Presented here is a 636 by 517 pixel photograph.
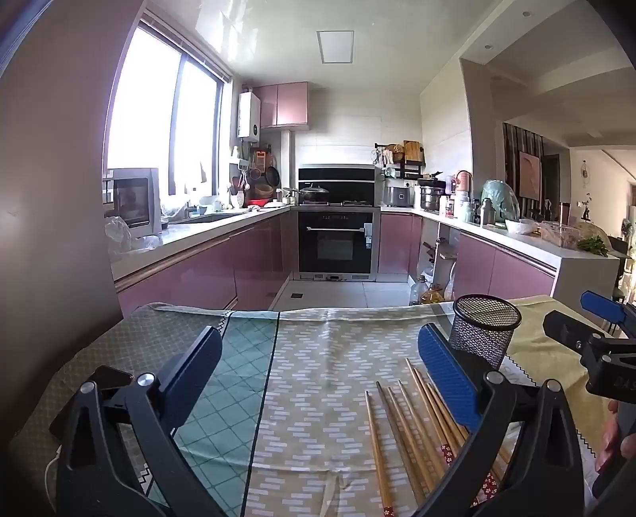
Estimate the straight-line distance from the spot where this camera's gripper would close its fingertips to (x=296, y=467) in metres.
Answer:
0.146

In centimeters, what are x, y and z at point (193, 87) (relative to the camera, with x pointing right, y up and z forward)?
(-108.5, 146.5, 152.2)

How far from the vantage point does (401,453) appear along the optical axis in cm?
15.8

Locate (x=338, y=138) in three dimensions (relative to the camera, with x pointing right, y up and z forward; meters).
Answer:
(0.229, 1.439, 2.702)

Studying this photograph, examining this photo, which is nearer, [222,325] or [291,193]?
[222,325]

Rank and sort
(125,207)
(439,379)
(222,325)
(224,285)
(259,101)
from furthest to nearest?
(259,101), (224,285), (125,207), (222,325), (439,379)

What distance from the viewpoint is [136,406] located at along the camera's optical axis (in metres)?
0.044

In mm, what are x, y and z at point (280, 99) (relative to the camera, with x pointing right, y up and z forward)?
(-450, 1825, 2373)

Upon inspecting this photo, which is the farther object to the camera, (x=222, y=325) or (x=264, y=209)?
(x=264, y=209)

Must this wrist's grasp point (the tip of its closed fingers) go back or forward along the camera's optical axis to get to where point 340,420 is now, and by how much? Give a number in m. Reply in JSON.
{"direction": "forward", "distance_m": 0.075}

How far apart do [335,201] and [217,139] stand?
4.785 ft

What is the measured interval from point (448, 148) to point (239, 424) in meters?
2.495

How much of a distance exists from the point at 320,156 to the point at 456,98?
171.2 cm

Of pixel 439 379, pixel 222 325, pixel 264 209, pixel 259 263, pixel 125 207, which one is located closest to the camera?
pixel 439 379

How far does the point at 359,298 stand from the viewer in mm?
2167

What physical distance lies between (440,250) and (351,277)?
1079mm

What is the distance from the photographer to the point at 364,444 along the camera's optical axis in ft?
0.572

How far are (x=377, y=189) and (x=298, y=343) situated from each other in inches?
105.85

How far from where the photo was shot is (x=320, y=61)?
1819 mm

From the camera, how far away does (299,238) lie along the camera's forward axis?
2.491m

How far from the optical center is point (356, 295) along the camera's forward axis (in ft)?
7.387

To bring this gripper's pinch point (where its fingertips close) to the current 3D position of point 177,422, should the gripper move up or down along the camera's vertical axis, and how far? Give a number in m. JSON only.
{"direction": "down", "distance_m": 0.019}

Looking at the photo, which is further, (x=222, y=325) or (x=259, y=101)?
(x=259, y=101)

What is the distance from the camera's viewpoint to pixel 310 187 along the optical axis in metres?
2.602

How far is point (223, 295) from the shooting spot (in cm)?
104.1

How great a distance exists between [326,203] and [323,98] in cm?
141.3

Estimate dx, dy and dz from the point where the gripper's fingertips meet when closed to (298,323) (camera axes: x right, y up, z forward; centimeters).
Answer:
(-3.3, -7.0, 24.5)
